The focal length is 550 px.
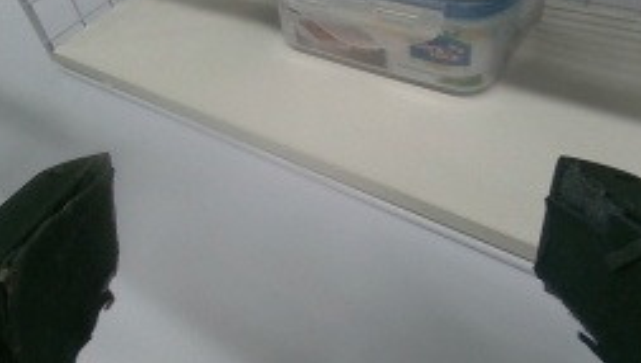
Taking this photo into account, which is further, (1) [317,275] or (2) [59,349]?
(1) [317,275]

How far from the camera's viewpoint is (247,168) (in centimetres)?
25.8

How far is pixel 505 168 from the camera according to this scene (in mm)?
223

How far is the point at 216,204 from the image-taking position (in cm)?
24.5

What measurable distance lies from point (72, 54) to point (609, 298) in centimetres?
31.9

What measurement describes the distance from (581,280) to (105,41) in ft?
1.017

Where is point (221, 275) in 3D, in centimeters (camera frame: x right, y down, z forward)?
(-4.0, 3.7, 21.9)

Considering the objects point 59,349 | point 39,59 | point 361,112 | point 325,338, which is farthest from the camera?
point 39,59

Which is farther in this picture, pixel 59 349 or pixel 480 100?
pixel 480 100

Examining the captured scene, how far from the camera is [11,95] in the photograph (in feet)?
1.055

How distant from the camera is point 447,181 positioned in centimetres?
22.2

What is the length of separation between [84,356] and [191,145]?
0.113 metres

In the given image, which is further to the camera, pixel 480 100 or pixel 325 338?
pixel 480 100

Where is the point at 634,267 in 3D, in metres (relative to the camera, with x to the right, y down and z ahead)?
(0.042, 0.011, 0.077)

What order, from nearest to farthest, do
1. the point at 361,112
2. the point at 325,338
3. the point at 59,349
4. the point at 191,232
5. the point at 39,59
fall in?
the point at 59,349 < the point at 325,338 < the point at 191,232 < the point at 361,112 < the point at 39,59

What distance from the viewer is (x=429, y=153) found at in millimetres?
233

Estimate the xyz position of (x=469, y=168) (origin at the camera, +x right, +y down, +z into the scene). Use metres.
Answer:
(0.059, -0.005, 0.225)

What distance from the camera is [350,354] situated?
192mm

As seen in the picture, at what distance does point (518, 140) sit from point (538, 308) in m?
0.070

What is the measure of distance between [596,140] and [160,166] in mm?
191

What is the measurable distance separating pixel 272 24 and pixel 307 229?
0.467 feet

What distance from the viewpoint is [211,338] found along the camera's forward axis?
0.200 metres

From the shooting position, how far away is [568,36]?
276mm
